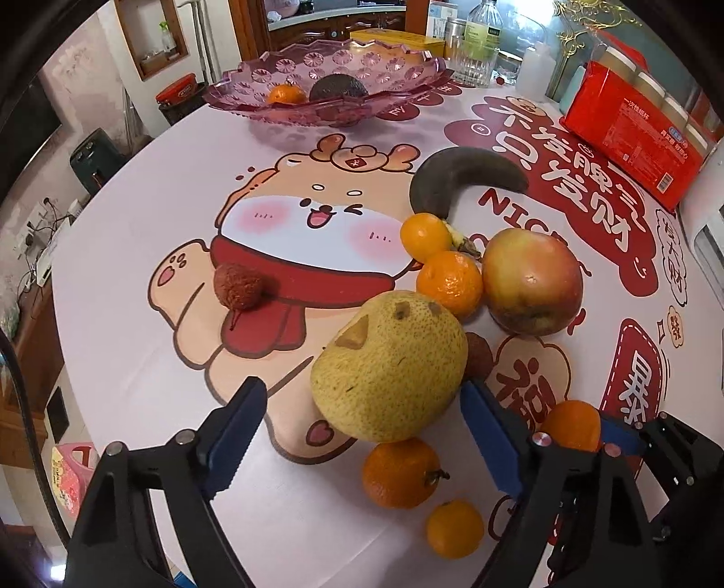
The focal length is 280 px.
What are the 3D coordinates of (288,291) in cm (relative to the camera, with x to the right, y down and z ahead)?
(-4.8, -1.0, 18.0)

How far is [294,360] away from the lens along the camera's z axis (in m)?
0.16

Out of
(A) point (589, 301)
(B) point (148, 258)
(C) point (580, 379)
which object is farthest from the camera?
(B) point (148, 258)

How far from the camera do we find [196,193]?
0.22 m

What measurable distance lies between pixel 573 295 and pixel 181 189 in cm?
34.3

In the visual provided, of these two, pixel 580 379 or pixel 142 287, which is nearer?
pixel 580 379

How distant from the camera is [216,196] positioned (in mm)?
220

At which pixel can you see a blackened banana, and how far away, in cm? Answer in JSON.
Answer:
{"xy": [466, 172], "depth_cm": 20.0}

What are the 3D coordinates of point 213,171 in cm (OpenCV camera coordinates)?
(-15.3, -14.1, 23.6)

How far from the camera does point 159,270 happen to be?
0.19 m

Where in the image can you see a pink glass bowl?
[398,68]

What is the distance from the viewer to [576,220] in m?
0.21

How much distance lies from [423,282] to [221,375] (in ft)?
0.45

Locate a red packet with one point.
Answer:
(634,136)

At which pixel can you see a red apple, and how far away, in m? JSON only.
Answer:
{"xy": [532, 281], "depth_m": 0.121}

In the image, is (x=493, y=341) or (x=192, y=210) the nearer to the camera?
(x=493, y=341)

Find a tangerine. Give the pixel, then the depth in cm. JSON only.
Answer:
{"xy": [285, 95], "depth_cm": 23.8}

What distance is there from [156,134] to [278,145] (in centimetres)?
142.4

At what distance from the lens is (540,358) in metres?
0.16

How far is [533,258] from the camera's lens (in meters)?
0.12

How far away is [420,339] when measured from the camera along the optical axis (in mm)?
99

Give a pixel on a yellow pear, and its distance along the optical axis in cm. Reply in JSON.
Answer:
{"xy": [389, 367], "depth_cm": 9.6}

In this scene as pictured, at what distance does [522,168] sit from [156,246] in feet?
1.23
